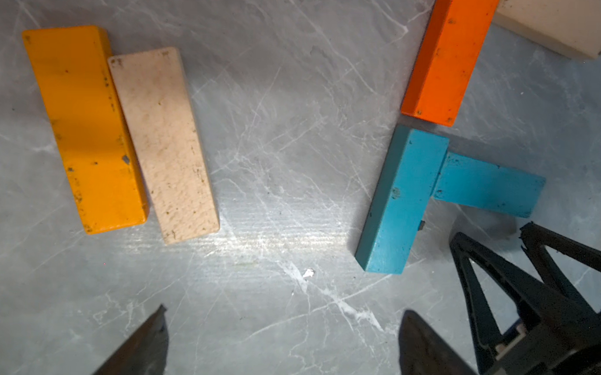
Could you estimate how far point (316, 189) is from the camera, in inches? 7.2 inches
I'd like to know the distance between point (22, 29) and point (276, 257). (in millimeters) 166 millimeters
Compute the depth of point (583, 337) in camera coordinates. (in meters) 0.144 meters
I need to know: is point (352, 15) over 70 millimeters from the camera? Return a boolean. true
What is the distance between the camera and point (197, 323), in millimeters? 192 millimeters
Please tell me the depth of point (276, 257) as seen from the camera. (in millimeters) 191 millimeters
